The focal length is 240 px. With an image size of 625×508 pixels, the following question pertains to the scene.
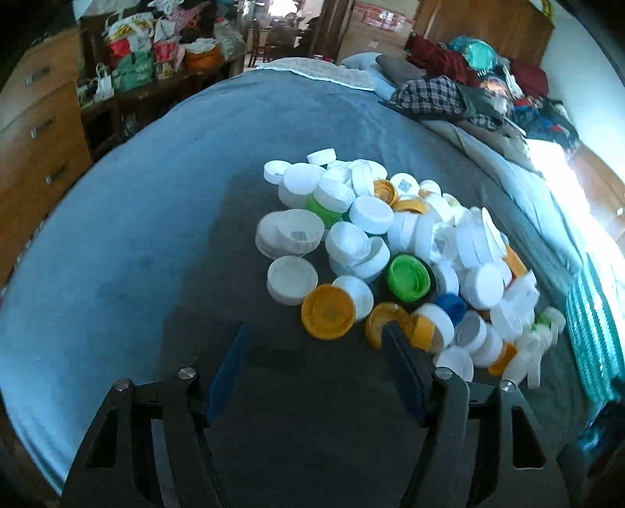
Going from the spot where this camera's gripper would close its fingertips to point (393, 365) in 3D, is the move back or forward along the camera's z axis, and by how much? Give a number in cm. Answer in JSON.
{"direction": "back", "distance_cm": 3.7}

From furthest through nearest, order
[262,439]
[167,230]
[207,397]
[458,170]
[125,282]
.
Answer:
[458,170] > [167,230] > [125,282] > [262,439] > [207,397]

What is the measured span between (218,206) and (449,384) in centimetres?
18.5

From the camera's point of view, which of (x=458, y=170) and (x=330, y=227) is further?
(x=458, y=170)

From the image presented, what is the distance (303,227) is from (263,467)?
0.446 feet

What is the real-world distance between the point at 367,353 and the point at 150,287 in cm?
13.6

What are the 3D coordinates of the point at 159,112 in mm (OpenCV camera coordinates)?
(-708, -702, 774)

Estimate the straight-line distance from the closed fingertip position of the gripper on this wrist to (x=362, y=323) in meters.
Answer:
0.032

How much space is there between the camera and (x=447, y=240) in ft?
0.493

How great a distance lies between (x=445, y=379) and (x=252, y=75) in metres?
0.702

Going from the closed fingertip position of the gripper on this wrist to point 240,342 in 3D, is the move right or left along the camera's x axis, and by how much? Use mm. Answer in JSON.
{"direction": "left", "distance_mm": 32}

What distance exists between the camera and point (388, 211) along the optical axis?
166mm

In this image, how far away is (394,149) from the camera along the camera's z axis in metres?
0.348

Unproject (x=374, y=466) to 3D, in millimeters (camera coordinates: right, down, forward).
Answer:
(31, 103, 87)

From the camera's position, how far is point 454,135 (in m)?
0.539

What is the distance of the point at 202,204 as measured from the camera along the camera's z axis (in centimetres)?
17.2

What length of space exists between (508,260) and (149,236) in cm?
26.5

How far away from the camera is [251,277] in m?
0.144

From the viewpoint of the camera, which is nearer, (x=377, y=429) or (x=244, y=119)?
(x=377, y=429)

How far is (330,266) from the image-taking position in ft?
0.521

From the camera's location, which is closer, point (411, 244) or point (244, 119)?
point (411, 244)

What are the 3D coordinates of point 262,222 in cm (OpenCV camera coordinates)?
(-3.3, -2.8, 15.4)

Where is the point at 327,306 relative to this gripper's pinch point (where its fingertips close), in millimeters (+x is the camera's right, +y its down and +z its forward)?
(8, -12, -2)

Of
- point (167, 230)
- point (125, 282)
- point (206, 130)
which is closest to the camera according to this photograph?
point (125, 282)

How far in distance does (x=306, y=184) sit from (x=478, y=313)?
0.161 metres

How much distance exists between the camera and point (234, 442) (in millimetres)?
85

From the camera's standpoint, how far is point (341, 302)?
0.424 feet
